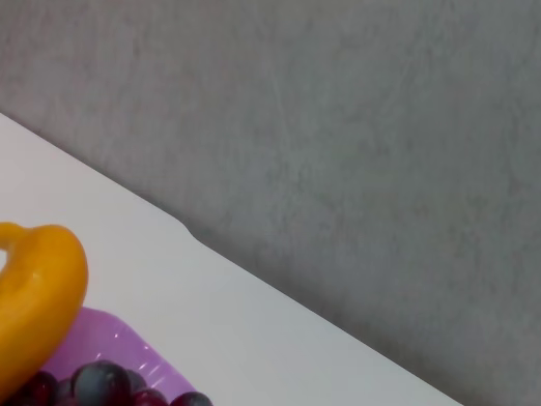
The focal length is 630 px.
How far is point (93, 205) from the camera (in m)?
0.652
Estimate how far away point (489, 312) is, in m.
0.571
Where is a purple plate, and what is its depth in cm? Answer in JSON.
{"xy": [100, 336], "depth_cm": 30.7}
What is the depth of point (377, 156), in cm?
62.3
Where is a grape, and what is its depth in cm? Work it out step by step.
Pixel: (102, 385)
Edge pixels: (74, 391), (130, 391)
Span in the image = 130 - 74 = 56 px
True span ≈ 1.9 cm
Distance from the camera = focal length × true span / span in the image = 630 × 1.9 / 56 = 21.4 cm
